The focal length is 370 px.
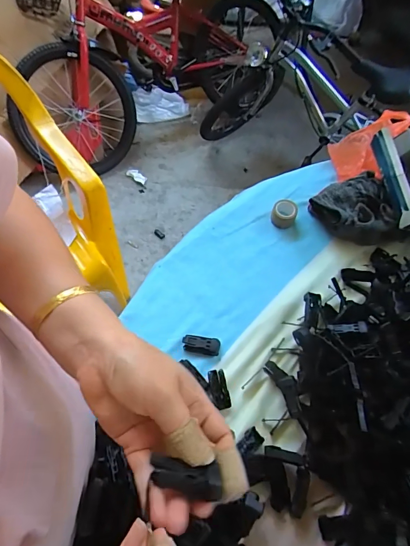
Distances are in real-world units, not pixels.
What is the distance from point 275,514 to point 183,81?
1809mm

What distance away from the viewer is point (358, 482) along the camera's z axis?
0.406 metres

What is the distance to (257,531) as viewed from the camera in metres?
0.399

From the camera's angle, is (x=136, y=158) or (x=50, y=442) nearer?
(x=50, y=442)

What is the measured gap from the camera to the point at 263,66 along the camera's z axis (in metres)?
1.465

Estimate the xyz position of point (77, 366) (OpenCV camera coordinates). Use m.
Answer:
(-0.087, 0.064, 0.252)

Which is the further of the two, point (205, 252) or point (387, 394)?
point (205, 252)

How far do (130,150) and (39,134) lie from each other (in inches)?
37.50

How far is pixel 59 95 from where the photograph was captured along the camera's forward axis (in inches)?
59.10

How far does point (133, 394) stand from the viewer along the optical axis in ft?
0.761

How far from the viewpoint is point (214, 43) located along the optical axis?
1856 millimetres

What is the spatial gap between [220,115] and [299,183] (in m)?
1.323

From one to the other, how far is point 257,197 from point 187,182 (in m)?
1.155

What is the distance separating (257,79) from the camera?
1539mm

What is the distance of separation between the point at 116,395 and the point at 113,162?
1663 mm

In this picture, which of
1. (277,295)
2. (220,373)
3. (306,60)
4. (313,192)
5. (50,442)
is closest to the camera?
(50,442)

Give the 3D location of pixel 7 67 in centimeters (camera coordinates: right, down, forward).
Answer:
(-48.5, -50.5, 90.4)

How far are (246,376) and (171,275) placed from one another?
7.04 inches

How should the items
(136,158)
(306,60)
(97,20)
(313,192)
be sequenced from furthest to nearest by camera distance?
(136,158)
(97,20)
(306,60)
(313,192)

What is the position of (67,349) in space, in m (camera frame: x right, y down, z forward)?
(-0.096, 0.054, 0.259)

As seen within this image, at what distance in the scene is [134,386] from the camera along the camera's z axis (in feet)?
0.760

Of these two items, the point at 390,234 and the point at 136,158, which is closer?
the point at 390,234

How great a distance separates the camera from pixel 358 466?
0.409m
